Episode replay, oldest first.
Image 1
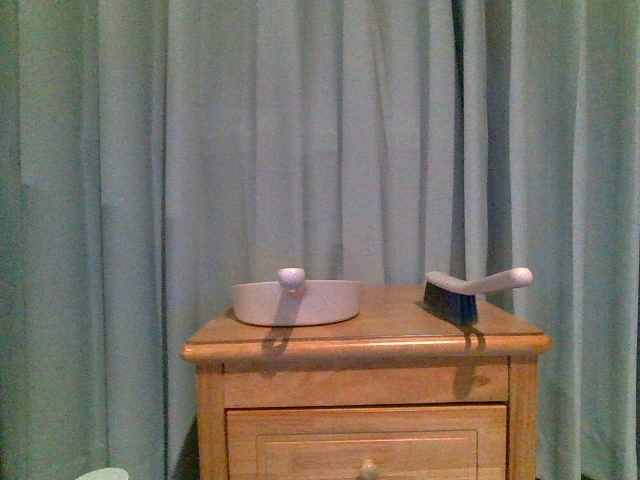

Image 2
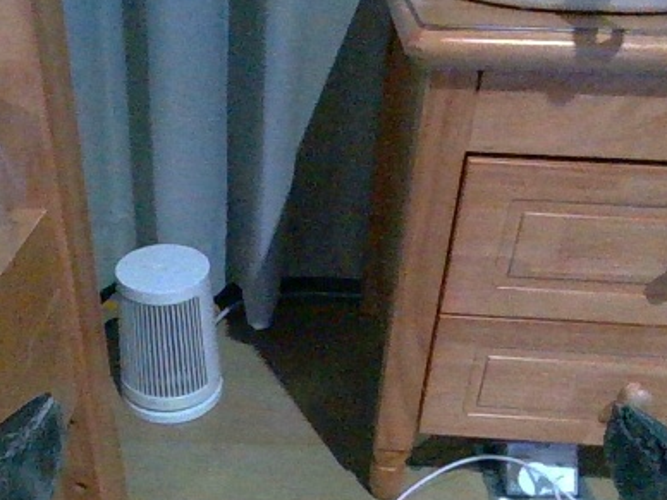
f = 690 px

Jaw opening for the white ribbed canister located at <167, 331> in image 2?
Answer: That'd be about 120 mm.
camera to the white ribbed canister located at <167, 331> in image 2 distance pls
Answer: The white ribbed canister located at <167, 331> in image 2 sits about 822 mm away.
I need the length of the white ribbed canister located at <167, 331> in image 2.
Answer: It comes to about 229 mm.
